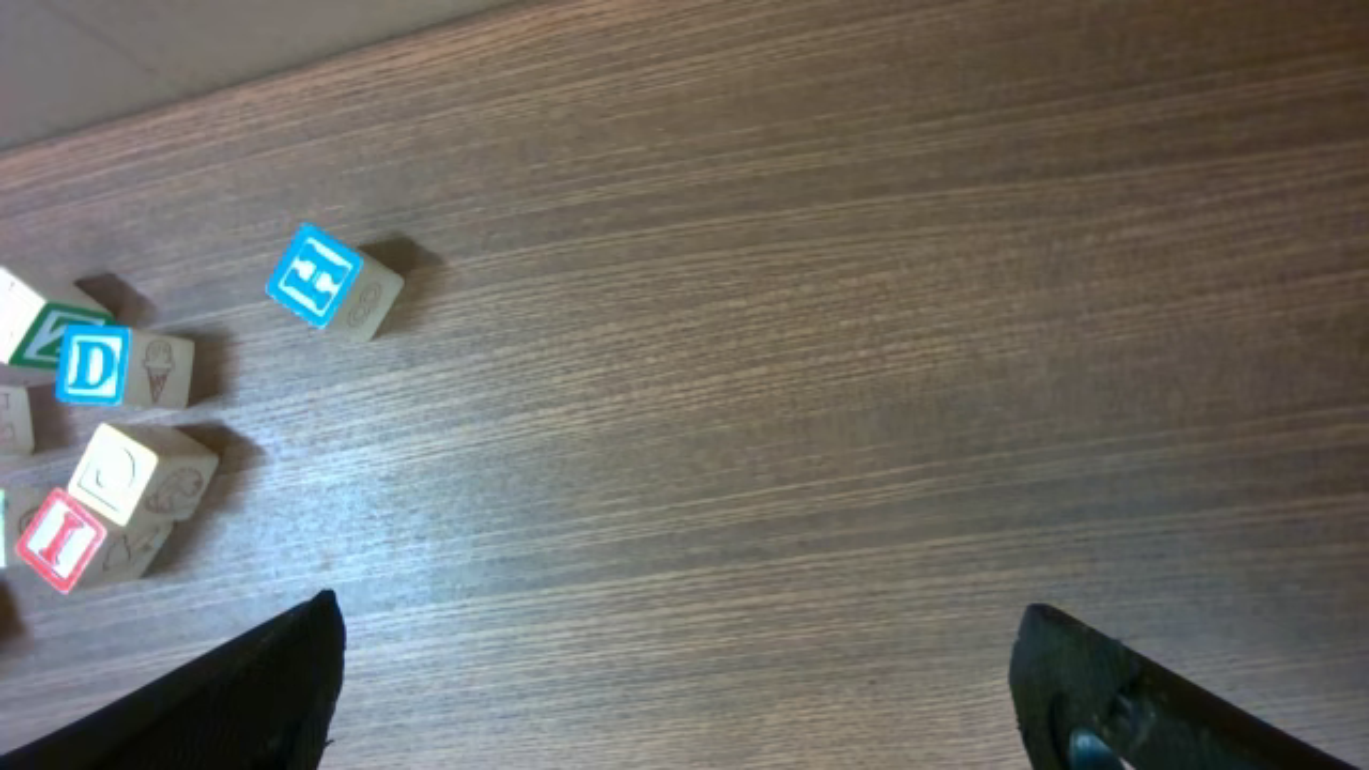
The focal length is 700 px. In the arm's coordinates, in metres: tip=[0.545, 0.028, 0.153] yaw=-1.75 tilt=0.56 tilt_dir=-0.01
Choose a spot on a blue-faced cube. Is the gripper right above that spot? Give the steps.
Blue-faced cube: at (334, 287)
Where the gripper would land: (726, 532)
Offset right in the picture ≈ -0.139 m
Offset up in the picture ≈ 0.088 m
Picture right, in the arm's axes = (cos(yaw), sin(yaw)) = (cos(-1.75), sin(-1.75)) = (-0.178, -0.984)
Picture up, in the arm's axes = (-sin(yaw), cos(yaw)) = (0.984, -0.178)
Move = offset right × picture right + offset up × picture up = -0.139 × (-0.178, -0.984) + 0.088 × (0.984, -0.178) = (0.111, 0.121) m
New position = tip + move = (0.545, 0.028) + (0.111, 0.121) = (0.656, 0.149) m
Length of the move = √(0.111² + 0.121²) = 0.164 m
Lined up (within 0.02 m)? 0.164 ≥ 0.02, so no
